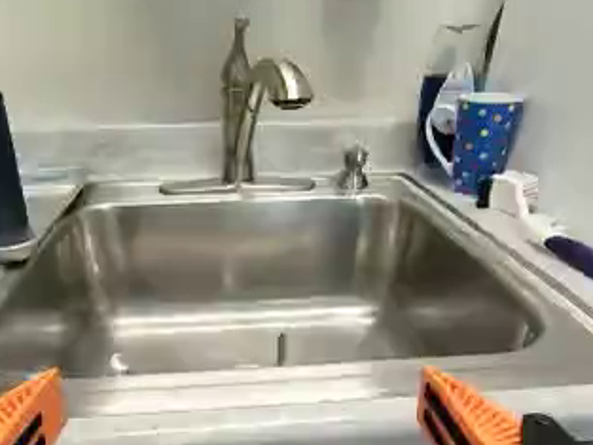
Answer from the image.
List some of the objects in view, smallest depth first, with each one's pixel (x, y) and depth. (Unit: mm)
silver faucet: [245, 89], 614 mm
blue polka dot mug: [484, 124], 655 mm
silver faucet: [353, 178], 742 mm
clear plastic bottle: [453, 46], 745 mm

